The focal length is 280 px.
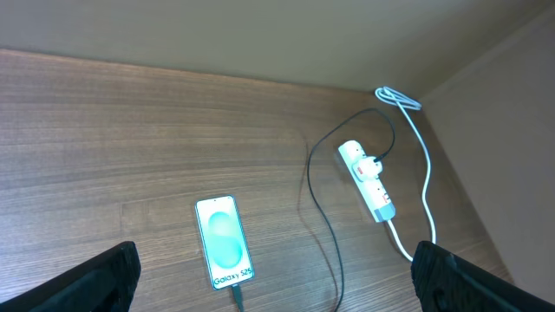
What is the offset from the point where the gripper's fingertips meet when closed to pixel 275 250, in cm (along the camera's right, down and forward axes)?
(-0.4, 13.6, 41.5)

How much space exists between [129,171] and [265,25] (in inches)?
14.63

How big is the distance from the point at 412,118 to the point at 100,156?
89.8cm

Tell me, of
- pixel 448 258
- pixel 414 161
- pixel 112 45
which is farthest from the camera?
pixel 414 161

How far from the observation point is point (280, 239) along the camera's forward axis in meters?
0.53

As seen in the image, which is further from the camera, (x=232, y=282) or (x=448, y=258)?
(x=232, y=282)

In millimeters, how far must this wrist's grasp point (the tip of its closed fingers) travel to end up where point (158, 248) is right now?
393

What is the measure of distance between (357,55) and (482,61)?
43.0 cm

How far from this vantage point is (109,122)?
482mm

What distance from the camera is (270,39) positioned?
23.31 inches

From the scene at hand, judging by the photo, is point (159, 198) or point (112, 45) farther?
point (112, 45)

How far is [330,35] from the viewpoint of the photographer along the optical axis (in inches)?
24.59

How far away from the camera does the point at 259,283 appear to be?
470 mm

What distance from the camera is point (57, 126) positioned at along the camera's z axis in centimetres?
44.2

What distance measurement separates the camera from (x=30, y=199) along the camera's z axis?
15.11 inches

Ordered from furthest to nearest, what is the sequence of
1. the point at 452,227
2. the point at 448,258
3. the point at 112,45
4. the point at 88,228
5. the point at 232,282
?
the point at 452,227 > the point at 112,45 > the point at 232,282 > the point at 88,228 > the point at 448,258

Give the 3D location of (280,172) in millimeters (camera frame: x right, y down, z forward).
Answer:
(5, 32, 596)

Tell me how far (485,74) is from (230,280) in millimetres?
908

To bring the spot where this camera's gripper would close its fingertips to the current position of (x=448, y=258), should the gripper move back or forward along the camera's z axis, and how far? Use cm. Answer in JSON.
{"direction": "back", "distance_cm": 1.7}

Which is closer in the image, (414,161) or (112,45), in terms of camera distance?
(112,45)

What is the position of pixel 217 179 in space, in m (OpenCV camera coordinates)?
(-0.113, 0.043, 0.524)

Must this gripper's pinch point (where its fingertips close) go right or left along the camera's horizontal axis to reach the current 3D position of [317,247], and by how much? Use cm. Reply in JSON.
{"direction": "right", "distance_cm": 7.9}

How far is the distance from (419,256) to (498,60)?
0.97 metres

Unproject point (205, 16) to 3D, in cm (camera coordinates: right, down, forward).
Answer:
(-13.0, -25.3, 50.4)

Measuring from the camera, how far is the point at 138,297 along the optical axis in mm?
387

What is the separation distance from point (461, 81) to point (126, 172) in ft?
3.20

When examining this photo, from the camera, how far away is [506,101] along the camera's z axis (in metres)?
0.78
